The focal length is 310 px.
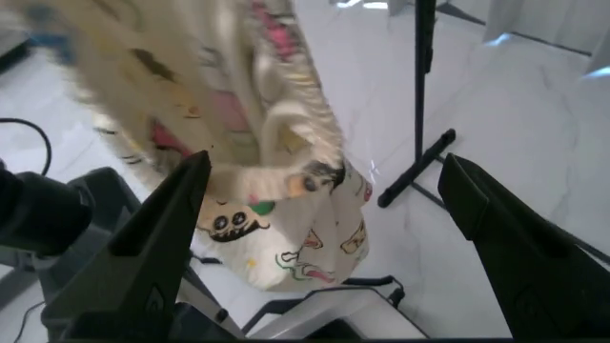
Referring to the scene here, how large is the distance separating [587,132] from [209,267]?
1.43 meters

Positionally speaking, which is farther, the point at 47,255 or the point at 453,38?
the point at 453,38

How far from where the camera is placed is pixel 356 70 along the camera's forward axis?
1.51 meters

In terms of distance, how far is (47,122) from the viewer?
6.667 feet

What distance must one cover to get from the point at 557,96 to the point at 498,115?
0.21m

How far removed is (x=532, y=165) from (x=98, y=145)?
6.749 feet

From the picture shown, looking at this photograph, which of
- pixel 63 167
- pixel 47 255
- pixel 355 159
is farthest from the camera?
pixel 63 167

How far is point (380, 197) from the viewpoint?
3.620 ft

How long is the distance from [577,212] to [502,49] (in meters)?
0.77

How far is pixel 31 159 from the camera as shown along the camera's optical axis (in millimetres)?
1836

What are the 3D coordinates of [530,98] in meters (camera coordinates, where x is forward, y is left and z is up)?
(1.162, -0.874, 0.285)

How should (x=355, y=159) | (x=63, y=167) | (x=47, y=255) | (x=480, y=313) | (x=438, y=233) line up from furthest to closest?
1. (x=63, y=167)
2. (x=355, y=159)
3. (x=438, y=233)
4. (x=480, y=313)
5. (x=47, y=255)

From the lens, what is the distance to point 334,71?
155.2cm

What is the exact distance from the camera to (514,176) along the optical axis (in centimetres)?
103.0

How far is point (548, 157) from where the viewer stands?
40.54 inches

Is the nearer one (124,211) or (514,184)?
(124,211)

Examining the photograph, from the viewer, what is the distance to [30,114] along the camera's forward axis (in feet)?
7.10

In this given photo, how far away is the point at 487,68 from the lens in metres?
1.29

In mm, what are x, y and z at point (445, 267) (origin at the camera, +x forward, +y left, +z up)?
(947, -444, -292)

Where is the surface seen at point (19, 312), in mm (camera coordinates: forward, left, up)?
(1310, 1214, -602)

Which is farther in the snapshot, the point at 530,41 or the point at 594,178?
the point at 530,41

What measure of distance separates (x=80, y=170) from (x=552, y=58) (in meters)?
2.31

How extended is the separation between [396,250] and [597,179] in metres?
0.66
